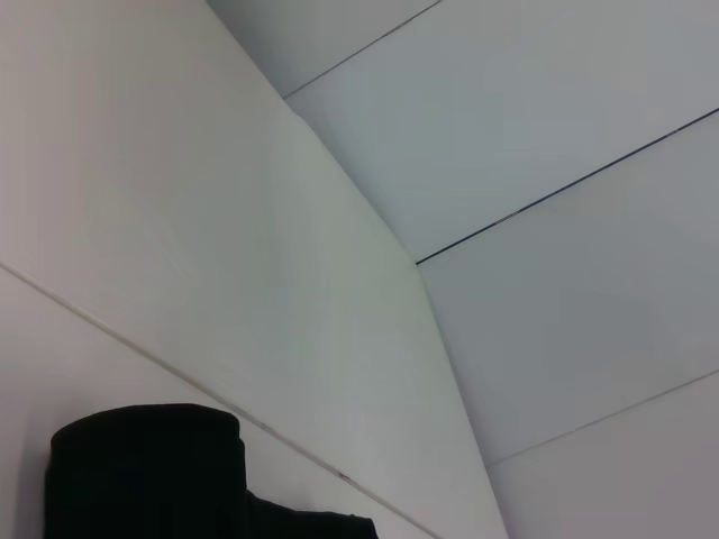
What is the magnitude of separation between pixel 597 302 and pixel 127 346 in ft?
2.696

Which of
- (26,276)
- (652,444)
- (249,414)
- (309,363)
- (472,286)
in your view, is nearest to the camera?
(26,276)

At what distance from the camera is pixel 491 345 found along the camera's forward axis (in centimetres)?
108.7

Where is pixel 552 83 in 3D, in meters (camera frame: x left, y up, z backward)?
(-0.294, 0.280, -1.012)

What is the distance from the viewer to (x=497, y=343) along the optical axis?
108.4 cm

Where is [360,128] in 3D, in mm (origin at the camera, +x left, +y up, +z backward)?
(-13, 217, -1023)

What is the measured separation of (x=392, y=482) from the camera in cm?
62.9

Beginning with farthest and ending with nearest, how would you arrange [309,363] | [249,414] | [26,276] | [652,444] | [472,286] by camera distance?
[472,286] > [652,444] > [309,363] > [249,414] > [26,276]

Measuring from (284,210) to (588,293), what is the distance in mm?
551

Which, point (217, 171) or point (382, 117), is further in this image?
point (382, 117)

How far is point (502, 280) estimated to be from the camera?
44.42 inches

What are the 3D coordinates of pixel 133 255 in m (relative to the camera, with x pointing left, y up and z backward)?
(0.133, 0.011, -0.419)

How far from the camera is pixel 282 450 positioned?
0.470 metres

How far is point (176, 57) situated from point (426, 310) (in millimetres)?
615

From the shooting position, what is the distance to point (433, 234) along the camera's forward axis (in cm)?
118.4

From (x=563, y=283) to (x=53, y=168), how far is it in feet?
2.791

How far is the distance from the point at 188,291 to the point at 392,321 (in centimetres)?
46.7

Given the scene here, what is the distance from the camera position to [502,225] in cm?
117.2

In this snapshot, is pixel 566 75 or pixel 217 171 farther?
pixel 566 75

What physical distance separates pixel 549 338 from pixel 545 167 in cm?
27.9

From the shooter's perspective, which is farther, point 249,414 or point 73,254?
point 249,414

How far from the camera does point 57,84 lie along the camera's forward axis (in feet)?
1.424

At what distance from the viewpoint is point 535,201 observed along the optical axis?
115.2 centimetres
